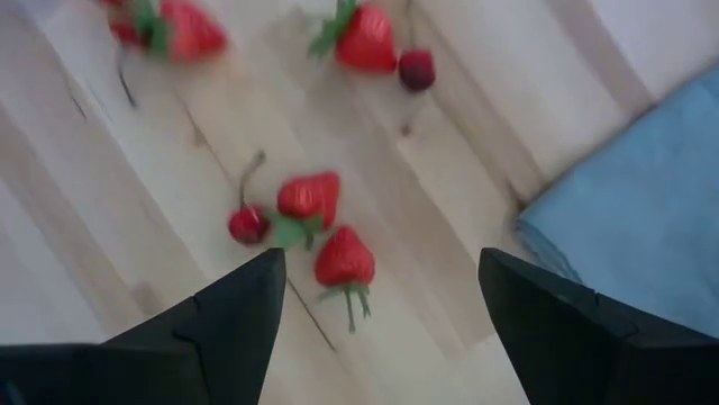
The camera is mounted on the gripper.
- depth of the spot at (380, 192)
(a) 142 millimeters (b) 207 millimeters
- (b)
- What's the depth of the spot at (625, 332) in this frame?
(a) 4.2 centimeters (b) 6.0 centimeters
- (b)
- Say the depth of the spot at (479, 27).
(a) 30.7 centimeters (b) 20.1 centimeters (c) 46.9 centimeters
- (b)
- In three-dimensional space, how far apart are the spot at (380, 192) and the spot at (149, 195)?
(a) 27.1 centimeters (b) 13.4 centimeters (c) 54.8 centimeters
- (b)
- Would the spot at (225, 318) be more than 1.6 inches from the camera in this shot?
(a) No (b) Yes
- (b)
